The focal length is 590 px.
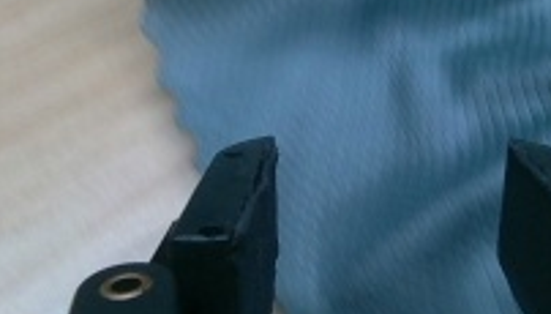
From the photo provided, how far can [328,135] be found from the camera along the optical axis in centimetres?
14.3

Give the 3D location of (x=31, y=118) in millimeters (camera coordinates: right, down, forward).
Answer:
(-62, -10, 159)

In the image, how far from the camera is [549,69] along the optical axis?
14.4 centimetres

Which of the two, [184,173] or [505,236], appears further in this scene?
[184,173]

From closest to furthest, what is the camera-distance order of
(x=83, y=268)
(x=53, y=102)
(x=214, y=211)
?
(x=214, y=211) < (x=83, y=268) < (x=53, y=102)

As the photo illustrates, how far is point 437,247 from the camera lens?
4.38 inches

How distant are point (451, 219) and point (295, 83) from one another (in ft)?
0.192

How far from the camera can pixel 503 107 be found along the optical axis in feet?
0.452

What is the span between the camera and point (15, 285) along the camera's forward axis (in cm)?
13.7

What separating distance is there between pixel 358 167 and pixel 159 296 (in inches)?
3.05

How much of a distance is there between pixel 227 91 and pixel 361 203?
0.047m

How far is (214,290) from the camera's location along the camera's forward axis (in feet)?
0.242

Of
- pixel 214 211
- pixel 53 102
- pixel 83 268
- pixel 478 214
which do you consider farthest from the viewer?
pixel 53 102

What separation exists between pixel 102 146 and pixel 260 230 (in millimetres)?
80

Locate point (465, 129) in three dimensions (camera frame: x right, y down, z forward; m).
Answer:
(0.044, -0.006, 0.134)

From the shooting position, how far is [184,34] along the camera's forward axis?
0.163 meters

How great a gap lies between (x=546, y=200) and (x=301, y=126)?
0.072 meters

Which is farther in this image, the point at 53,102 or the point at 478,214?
the point at 53,102

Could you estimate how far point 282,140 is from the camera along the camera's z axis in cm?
14.2

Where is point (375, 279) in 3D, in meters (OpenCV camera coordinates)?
(0.019, 0.023, 0.109)

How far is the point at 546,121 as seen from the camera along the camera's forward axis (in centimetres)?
13.4

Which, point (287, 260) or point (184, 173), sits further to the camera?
point (184, 173)
